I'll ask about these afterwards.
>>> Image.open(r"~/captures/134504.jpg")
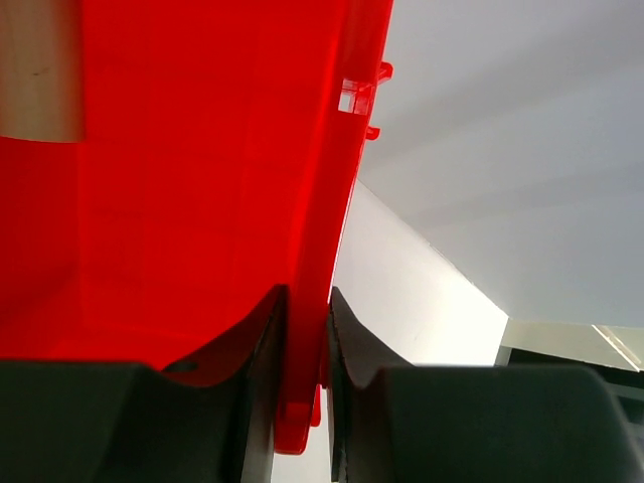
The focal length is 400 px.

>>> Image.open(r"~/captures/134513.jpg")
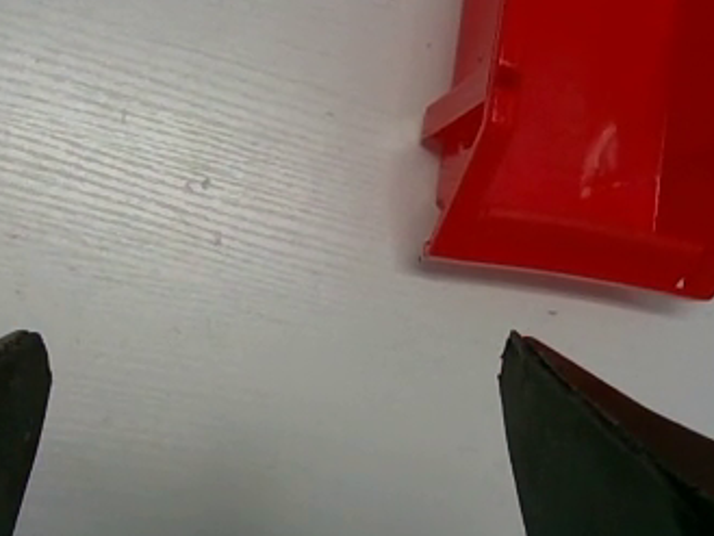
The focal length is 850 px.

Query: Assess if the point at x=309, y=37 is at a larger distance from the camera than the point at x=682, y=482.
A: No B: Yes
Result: B
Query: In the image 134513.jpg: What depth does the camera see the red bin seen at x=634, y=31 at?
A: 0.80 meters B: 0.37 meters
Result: B
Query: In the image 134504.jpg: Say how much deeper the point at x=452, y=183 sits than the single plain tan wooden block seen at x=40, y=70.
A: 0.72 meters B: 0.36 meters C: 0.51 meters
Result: C
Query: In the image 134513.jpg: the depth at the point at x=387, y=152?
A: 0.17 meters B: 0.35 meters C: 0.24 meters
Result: B
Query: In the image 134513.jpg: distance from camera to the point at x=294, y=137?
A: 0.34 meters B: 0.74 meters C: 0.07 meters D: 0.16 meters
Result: A
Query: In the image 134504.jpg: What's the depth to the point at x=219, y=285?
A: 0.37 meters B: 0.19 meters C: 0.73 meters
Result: B
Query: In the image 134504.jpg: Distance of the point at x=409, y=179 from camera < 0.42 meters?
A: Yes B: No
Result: B
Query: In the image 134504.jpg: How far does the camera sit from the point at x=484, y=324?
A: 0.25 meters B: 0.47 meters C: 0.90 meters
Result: C
